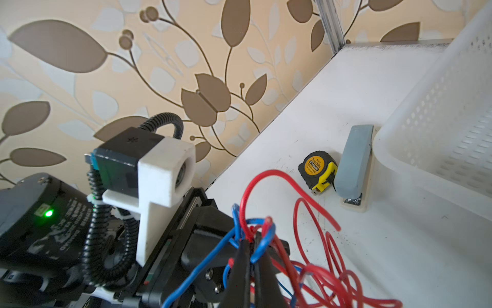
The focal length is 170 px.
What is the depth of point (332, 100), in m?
0.474
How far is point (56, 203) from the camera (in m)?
0.123
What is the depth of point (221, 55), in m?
0.509
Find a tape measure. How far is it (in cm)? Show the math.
Location: (318, 167)
Edges: (309, 154), (328, 185)
Span in the image = √((328 - 309)² + (185 - 154)²) = 36 px
Actual span ≈ 6.9 cm
Depth = focal length × actual span / span in the image = 170 × 6.9 / 36 = 32.6 cm
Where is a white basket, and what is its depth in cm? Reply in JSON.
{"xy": [433, 141], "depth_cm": 25.5}
